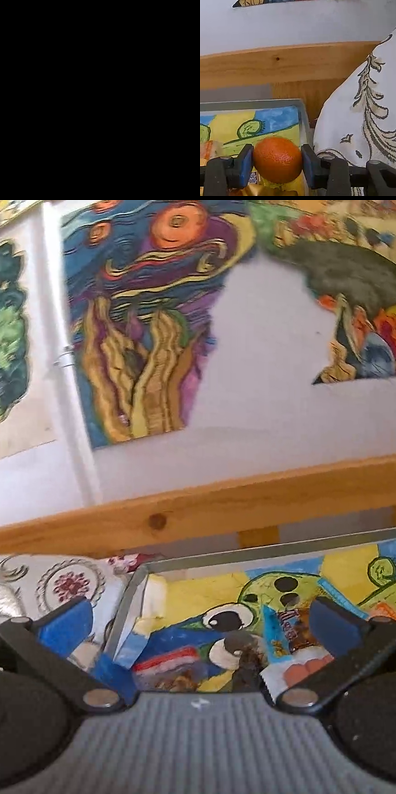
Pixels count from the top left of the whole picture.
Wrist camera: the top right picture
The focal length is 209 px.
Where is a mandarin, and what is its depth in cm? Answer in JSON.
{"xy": [277, 159], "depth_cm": 12.1}
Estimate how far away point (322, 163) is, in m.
0.102
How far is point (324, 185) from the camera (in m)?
0.094
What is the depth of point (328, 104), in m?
0.232
